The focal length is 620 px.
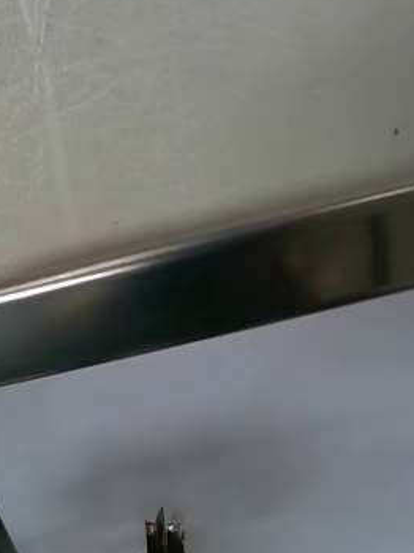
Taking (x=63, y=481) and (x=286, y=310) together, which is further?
(x=63, y=481)

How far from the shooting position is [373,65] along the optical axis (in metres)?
0.095

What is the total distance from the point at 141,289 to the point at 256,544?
0.070 m

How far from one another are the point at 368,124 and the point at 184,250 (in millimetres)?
44

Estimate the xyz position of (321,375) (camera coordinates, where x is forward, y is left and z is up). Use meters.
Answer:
(0.107, -0.020, -0.017)

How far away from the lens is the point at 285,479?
11.4 centimetres

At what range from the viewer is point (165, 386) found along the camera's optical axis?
10.6 cm

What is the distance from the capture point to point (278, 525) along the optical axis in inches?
4.60

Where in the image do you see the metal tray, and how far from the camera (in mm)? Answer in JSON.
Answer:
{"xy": [212, 291], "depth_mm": 72}

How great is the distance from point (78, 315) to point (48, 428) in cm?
4.3

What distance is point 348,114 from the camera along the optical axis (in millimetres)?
97

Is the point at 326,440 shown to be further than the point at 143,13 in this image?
Yes

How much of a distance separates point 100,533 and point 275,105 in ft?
0.271

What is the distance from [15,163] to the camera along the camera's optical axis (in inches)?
3.79

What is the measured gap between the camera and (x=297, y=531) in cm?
11.8

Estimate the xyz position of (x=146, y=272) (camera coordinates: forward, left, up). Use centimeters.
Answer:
(7.0, 0.7, 0.0)

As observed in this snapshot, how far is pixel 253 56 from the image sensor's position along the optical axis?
0.093 metres

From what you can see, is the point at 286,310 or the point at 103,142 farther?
the point at 103,142
